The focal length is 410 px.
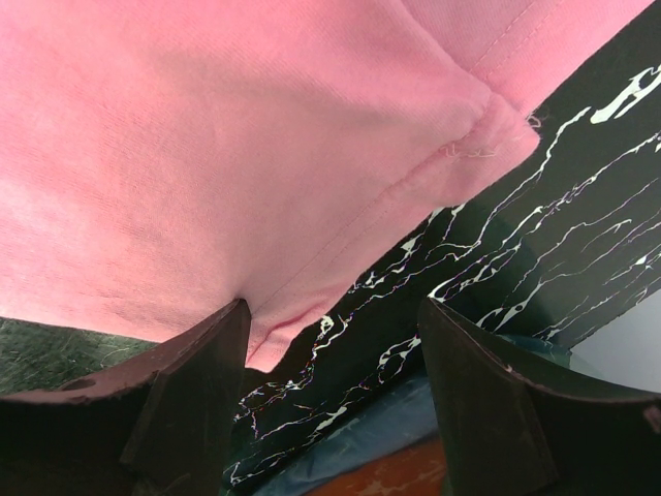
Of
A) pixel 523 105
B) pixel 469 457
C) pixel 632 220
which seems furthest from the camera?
pixel 632 220

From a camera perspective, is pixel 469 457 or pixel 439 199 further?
pixel 439 199

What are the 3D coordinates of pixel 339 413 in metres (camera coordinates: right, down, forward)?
(0.003, 0.102, 0.255)

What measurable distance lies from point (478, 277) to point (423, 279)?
1.26 inches

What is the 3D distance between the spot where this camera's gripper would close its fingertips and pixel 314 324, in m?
0.031

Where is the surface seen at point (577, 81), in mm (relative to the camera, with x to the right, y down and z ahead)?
(78, -55, 128)

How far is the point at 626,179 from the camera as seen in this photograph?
0.573 ft

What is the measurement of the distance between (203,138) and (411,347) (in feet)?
0.541

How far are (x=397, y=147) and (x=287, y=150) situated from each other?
31 millimetres

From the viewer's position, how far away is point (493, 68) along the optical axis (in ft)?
0.354

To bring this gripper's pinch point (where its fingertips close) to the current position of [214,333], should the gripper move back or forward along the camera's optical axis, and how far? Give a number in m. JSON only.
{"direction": "back", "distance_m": 0.042}

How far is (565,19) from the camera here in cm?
10.6

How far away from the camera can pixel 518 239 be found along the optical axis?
0.181 metres

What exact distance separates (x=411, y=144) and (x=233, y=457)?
0.227m

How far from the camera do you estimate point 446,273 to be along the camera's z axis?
0.182 m

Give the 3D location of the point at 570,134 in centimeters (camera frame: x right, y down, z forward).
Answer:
(8.5, -4.2, 14.4)

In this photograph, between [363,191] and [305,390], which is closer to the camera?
[363,191]

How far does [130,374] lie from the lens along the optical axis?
7.6cm

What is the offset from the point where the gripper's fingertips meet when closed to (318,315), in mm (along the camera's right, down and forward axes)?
(-5, 6, 12)

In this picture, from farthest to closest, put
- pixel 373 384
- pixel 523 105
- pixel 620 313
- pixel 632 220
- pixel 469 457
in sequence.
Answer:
pixel 620 313
pixel 373 384
pixel 632 220
pixel 523 105
pixel 469 457

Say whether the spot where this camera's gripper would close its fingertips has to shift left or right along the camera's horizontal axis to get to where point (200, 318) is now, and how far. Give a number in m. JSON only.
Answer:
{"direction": "left", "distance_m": 0.044}

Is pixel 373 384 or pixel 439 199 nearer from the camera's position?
pixel 439 199

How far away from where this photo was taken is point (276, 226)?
0.402 feet

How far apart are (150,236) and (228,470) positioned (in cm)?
21.5

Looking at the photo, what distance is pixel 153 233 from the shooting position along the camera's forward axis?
0.111 metres

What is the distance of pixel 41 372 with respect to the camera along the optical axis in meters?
0.142

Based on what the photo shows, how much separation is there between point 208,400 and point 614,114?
0.165m
